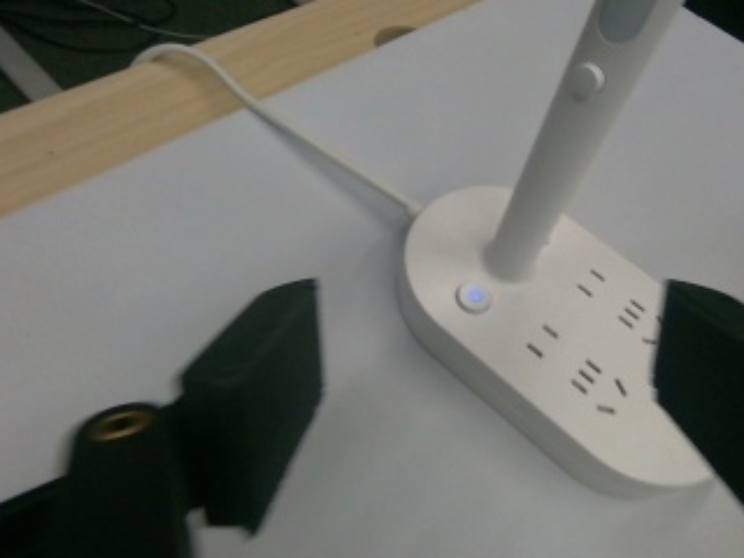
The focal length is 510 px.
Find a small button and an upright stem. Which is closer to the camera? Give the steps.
Small button: pixel (475, 301), depth ≈ 23.0 cm
Upright stem: pixel (549, 163), depth ≈ 18.0 cm
Comparison: 18.0 < 23.0
Answer: upright stem
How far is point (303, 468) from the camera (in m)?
0.210
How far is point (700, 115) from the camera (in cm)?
38.8
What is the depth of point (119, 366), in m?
0.220
